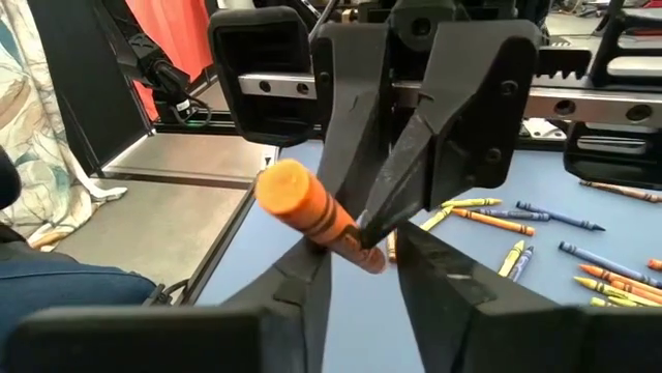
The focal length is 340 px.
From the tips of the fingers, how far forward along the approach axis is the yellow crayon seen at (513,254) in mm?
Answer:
208 millimetres
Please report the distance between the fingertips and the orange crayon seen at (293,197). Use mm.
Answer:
60 millimetres
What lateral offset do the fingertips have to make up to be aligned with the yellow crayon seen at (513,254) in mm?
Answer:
right: 185 millimetres
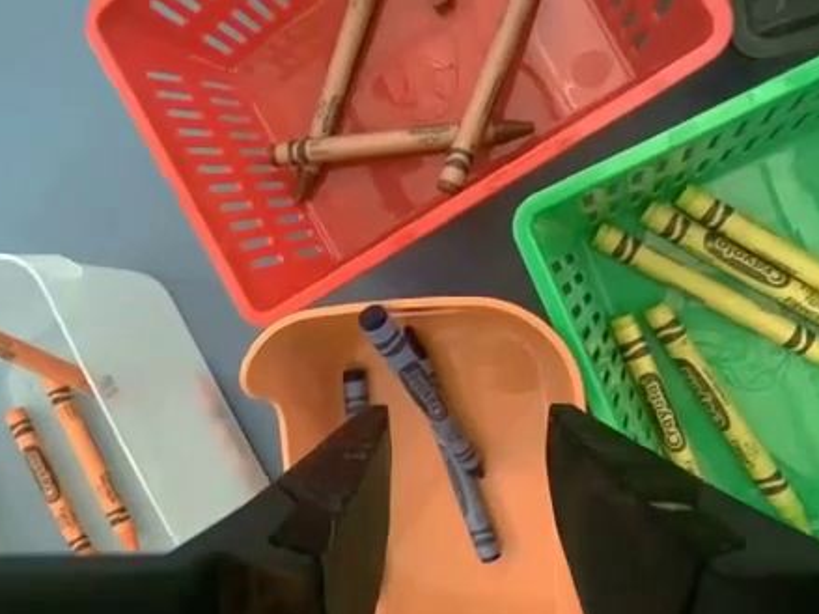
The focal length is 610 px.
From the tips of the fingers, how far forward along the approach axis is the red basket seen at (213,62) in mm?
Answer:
146 millimetres
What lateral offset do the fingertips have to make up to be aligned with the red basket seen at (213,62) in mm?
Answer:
left: 84 millimetres
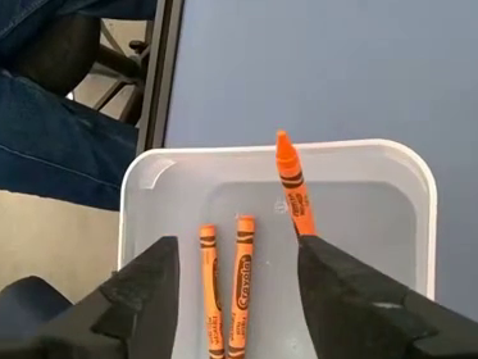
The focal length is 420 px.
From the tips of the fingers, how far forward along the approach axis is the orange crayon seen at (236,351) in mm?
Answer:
75 millimetres
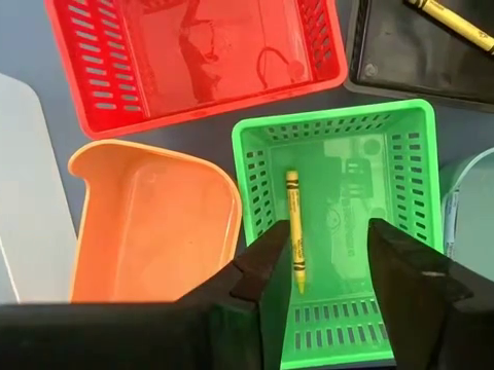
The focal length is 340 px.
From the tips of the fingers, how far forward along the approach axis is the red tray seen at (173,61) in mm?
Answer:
153 millimetres
